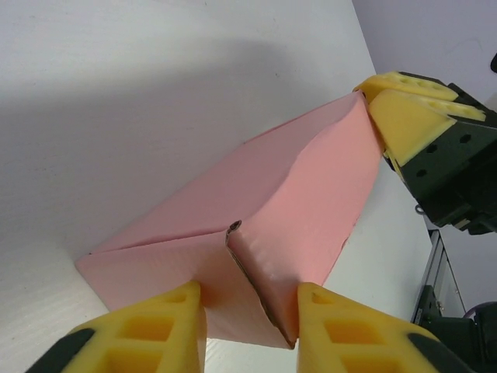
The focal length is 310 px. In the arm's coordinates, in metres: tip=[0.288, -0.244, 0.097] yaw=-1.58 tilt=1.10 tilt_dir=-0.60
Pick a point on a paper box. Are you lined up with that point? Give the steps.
Paper box: at (261, 225)
Spot straight below the gripper: (252, 299)
Gap right in the image ≈ -0.011 m, after correcting for the viewing angle (in raw pixels, the point is right of the landing spot)
Gap up in the image ≈ 0.019 m
Image right, in the arm's axes = (cos(yaw), sin(yaw)) = (cos(-1.58), sin(-1.58)) = (-0.009, -1.000)
Image up, in the arm's axes = (-sin(yaw), cos(yaw)) = (1.000, -0.009)
Move = gap right × image right + gap up × image up = -0.011 × (-0.009, -1.000) + 0.019 × (1.000, -0.009) = (0.019, 0.011) m
Goal = tip + move = (0.288, -0.244) + (0.019, 0.011) = (0.307, -0.233) m
Distance to move = √(0.019² + 0.011²) = 0.022 m
Lined up (within 0.02 m)? 0.022 ≥ 0.02, so no
